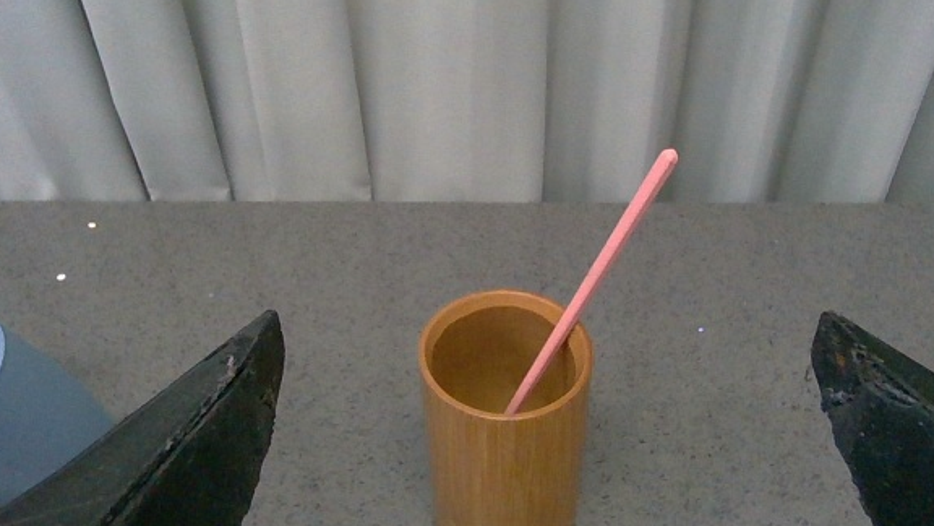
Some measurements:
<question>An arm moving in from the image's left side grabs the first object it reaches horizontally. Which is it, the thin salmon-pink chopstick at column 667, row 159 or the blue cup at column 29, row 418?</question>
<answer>The blue cup</answer>
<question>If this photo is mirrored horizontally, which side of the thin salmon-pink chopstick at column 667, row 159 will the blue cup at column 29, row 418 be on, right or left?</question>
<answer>Right</answer>
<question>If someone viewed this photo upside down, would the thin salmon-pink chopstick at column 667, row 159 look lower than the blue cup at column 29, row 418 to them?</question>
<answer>Yes</answer>
